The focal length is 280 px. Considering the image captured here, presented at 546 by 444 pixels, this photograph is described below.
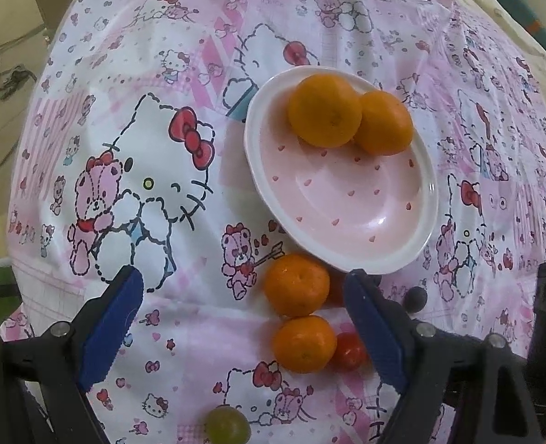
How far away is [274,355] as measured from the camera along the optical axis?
7.32 inches

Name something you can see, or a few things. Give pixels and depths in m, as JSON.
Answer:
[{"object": "small red tomato", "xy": [351, 351], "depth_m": 0.187}, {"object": "pink cartoon tablecloth", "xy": [149, 61], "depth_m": 0.186}, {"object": "pink plate", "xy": [355, 194], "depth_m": 0.246}, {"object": "dark berry", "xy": [415, 298], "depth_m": 0.233}, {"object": "green grape", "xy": [228, 427], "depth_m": 0.144}]

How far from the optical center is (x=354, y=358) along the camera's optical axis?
0.187 metres

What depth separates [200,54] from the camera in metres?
0.206

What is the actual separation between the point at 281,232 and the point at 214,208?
0.054 meters

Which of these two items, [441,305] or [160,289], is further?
[441,305]

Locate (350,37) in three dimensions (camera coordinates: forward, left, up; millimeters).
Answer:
(284, -102, 221)

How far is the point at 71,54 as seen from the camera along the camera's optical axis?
19.5 cm

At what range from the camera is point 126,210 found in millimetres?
165

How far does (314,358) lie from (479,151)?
33.8 cm

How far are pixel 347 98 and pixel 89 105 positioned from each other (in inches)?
8.13

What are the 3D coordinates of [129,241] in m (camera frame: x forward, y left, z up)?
(0.161, 0.090, -0.014)

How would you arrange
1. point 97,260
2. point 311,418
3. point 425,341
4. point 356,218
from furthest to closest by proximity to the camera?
point 356,218 → point 311,418 → point 97,260 → point 425,341

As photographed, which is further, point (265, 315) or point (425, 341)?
point (265, 315)

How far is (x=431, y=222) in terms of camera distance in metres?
0.239

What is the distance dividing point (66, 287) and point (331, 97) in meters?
0.233

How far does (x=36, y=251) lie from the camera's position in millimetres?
153

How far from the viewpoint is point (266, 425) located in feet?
0.552
